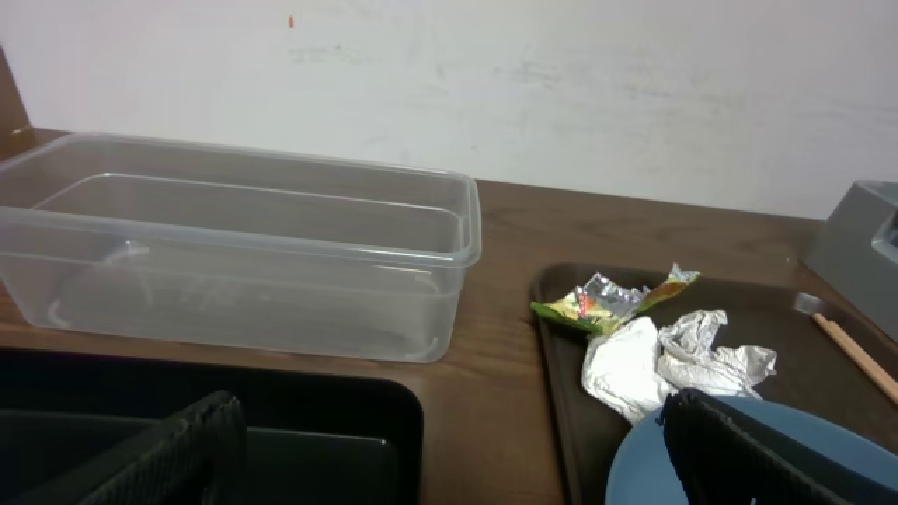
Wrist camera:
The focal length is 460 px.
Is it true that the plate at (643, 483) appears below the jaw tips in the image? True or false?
True.
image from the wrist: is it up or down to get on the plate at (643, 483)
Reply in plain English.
Down, toward the plate.
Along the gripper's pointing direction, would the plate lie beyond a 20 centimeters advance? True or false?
False.
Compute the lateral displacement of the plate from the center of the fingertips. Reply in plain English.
Approximately 10.1 centimeters right.
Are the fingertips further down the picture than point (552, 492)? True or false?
False.
